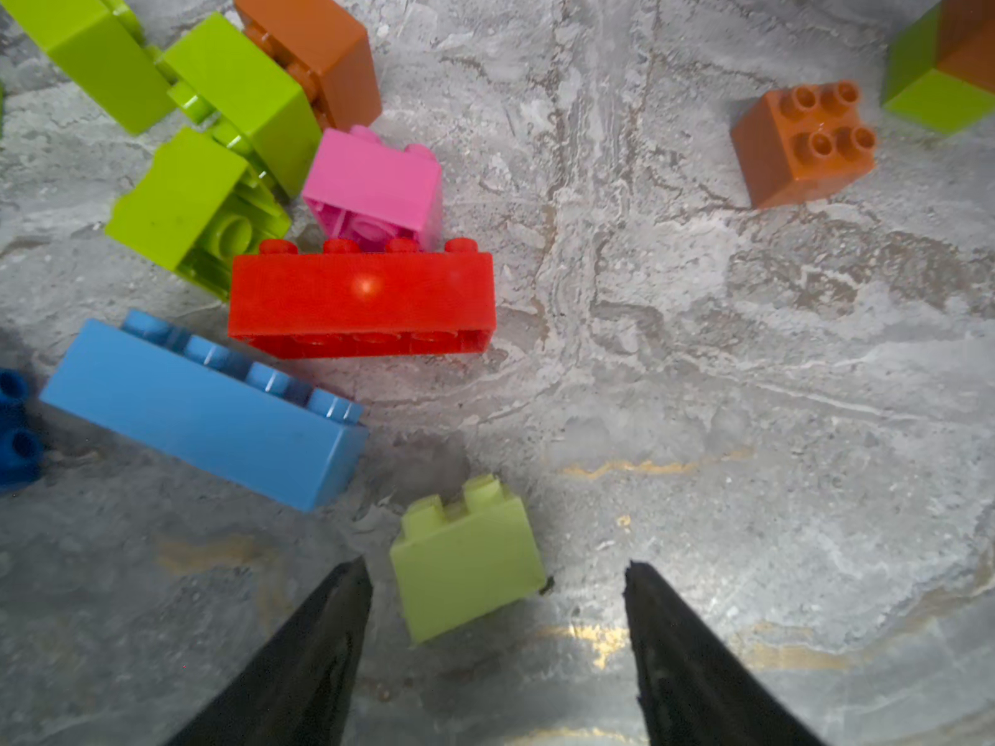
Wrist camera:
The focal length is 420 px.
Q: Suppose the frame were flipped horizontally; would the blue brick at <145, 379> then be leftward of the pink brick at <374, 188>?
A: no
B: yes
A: A
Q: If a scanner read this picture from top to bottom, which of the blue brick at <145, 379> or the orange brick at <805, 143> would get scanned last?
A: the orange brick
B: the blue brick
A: B
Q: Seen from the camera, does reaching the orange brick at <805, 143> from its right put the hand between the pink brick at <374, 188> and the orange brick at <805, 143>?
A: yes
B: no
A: B
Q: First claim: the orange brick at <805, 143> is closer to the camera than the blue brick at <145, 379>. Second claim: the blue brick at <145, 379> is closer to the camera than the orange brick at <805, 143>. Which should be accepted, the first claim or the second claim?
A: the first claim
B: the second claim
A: B
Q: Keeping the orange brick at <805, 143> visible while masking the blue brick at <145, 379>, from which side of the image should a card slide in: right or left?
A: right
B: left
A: B
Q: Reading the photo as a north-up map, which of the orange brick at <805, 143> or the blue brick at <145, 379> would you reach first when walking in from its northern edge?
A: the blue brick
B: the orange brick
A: B
